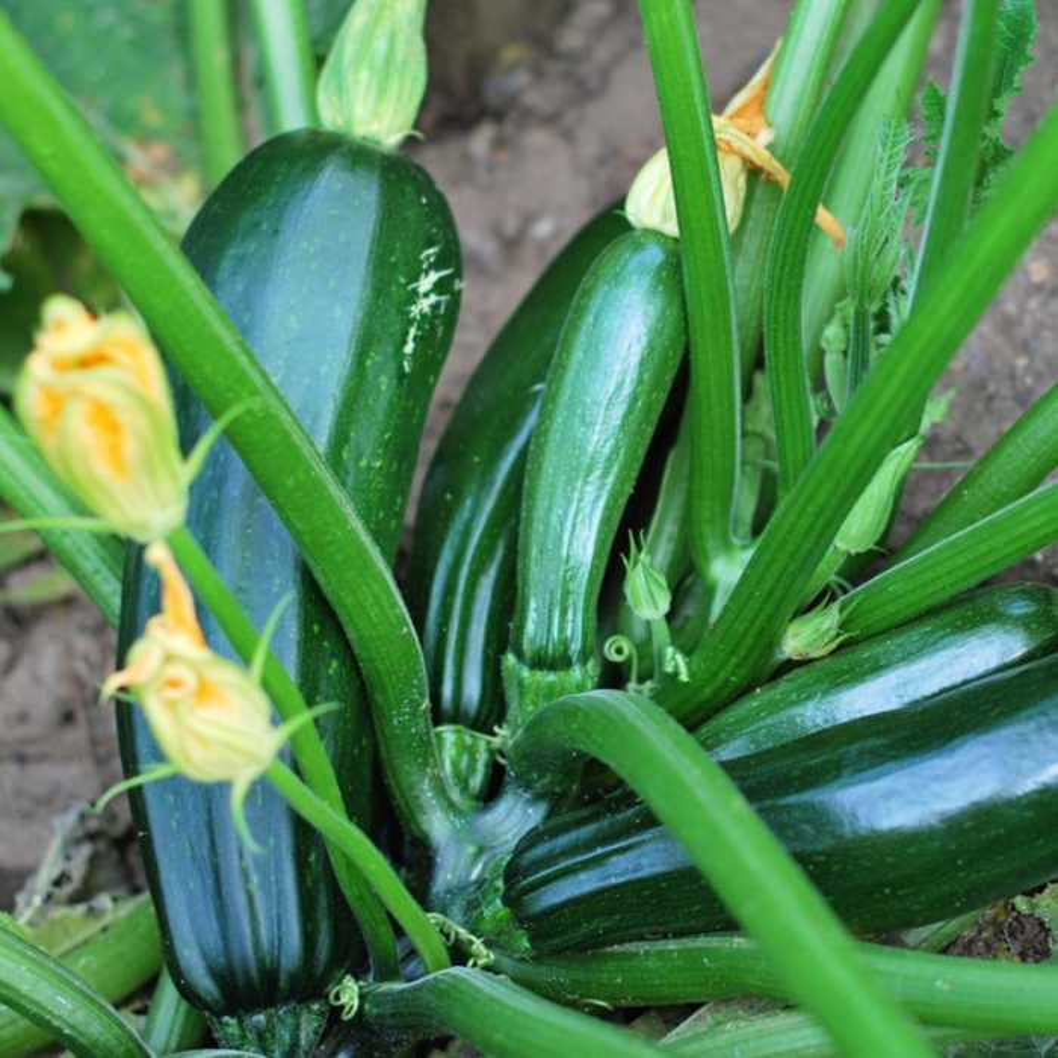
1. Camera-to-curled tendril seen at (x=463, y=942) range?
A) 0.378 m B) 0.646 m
B) 0.646 m
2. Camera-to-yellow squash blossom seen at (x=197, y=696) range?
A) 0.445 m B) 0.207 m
A) 0.445 m
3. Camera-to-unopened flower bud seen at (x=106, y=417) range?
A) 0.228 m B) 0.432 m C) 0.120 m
B) 0.432 m
